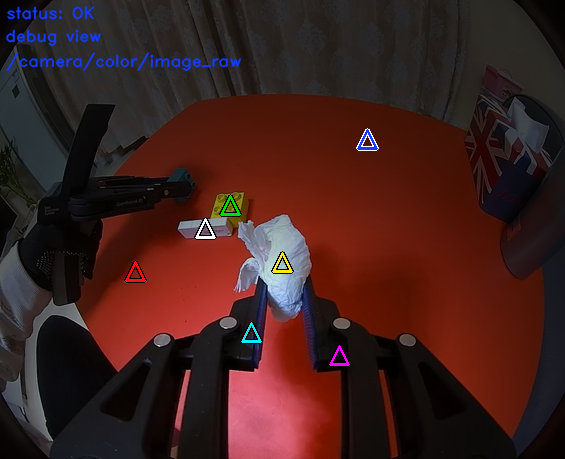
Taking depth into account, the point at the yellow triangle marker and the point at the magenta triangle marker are 5.1 cm apart.
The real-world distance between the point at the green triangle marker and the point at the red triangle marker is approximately 14.1 cm.
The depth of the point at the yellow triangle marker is 10.3 cm.
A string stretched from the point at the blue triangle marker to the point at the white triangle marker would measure 24.0 cm.
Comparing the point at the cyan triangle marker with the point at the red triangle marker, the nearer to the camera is the point at the cyan triangle marker.
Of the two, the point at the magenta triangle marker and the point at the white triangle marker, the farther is the point at the white triangle marker.
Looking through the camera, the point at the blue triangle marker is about 27.0 cm away.
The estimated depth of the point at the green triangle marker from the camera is 20.7 cm.
